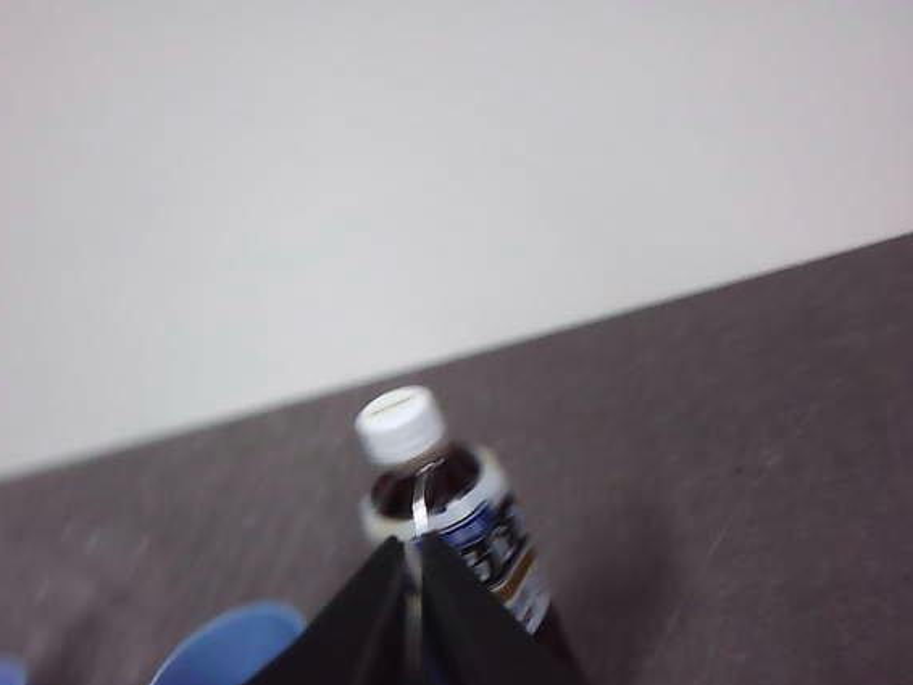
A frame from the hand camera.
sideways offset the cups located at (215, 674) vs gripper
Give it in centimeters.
Left: 10.1 centimeters
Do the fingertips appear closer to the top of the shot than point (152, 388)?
No
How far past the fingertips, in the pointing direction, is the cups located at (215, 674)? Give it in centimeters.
19.3 centimeters
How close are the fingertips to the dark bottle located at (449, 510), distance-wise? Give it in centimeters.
15.4 centimeters
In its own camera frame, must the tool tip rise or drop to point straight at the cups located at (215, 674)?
Down
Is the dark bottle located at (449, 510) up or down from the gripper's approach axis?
Down
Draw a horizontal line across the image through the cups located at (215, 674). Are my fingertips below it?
No
